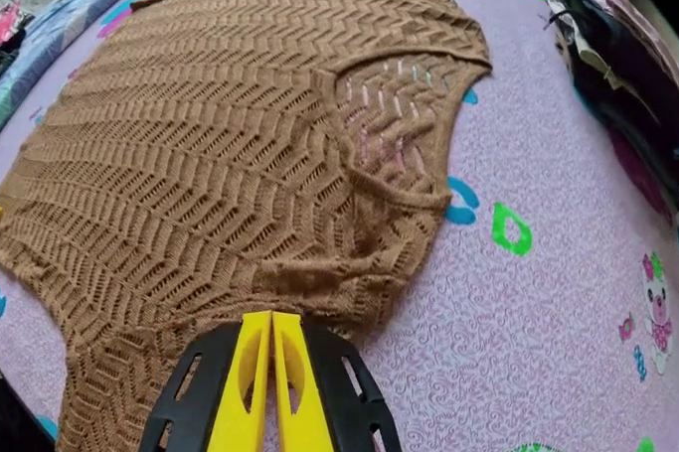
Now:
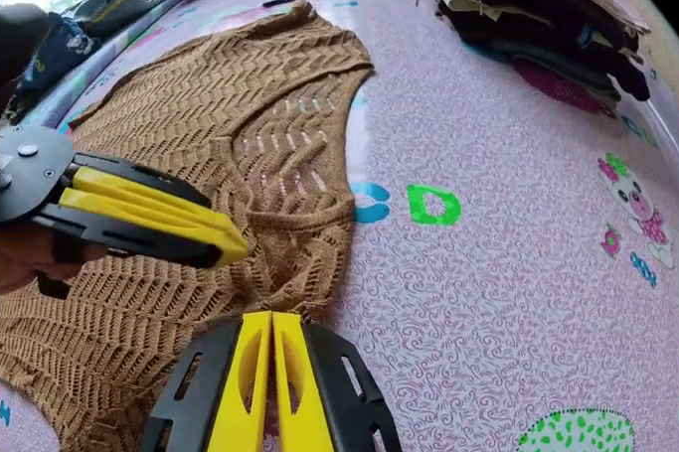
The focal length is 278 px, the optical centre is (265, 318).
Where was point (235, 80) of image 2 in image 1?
[345, 17]
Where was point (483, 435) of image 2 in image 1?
[483, 442]
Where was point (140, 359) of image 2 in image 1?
[187, 282]
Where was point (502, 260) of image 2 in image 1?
[546, 305]
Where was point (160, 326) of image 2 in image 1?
[218, 253]
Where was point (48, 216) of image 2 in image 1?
moved
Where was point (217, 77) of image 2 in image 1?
[324, 6]
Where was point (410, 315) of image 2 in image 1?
[464, 322]
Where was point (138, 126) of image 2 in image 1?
[221, 26]
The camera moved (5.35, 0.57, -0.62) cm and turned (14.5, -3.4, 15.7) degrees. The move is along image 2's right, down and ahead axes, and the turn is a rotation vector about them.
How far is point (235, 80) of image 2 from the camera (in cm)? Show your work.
Same point in image 1: (345, 17)
Lens distortion: too large to triangulate
Depth ≈ 26.9 cm
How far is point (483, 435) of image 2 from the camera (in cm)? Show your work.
Same point in image 1: (483, 442)
Lens distortion: too large to triangulate
Depth ≈ 11.8 cm
